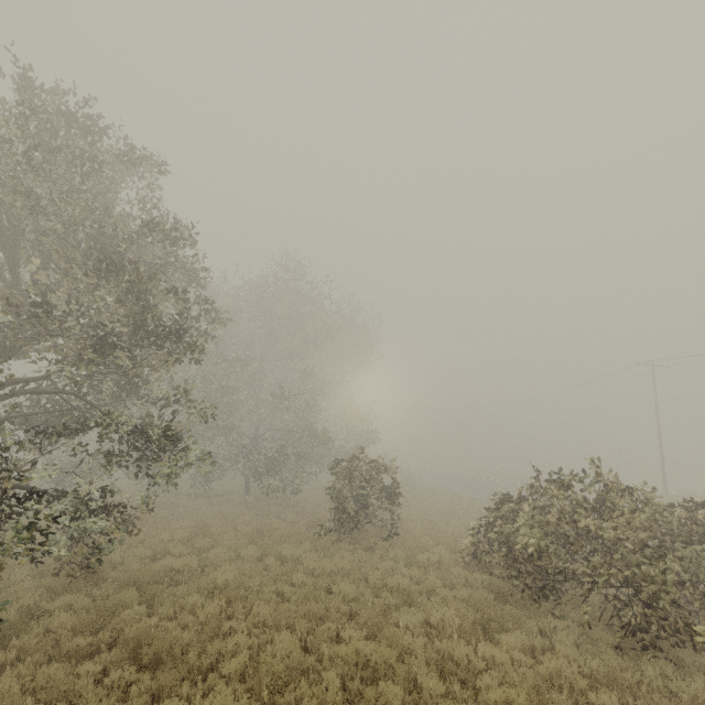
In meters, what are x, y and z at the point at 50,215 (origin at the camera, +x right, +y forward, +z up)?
(-6.91, 8.05, 3.13)

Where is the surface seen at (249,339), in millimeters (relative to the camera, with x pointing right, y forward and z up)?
(-7163, 24516, 881)

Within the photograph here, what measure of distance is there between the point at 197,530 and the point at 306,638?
346 inches

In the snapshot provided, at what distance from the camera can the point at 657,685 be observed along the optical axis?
563cm

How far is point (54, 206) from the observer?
788 centimetres

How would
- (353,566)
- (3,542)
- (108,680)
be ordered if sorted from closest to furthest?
(108,680), (3,542), (353,566)

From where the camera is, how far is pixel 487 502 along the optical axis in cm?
2788

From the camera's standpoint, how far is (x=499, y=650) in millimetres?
6668

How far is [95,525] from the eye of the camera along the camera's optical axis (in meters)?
7.90

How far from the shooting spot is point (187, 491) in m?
23.8

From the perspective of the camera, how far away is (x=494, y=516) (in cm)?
1080

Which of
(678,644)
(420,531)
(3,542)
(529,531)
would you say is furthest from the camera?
(420,531)

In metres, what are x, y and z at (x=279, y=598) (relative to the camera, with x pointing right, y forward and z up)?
(-1.83, 8.81, -6.15)

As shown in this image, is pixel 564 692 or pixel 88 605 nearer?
pixel 564 692

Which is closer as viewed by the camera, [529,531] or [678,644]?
[678,644]

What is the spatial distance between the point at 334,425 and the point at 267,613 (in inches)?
1226

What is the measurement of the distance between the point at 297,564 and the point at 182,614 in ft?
14.4

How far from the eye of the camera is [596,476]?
8.11 meters

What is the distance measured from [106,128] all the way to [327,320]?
18021 mm

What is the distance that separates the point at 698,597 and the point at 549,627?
3054 millimetres

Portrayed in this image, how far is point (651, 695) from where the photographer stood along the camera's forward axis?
18.3 ft

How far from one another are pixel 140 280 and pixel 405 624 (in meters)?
9.56

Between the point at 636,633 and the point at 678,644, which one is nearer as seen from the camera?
the point at 678,644
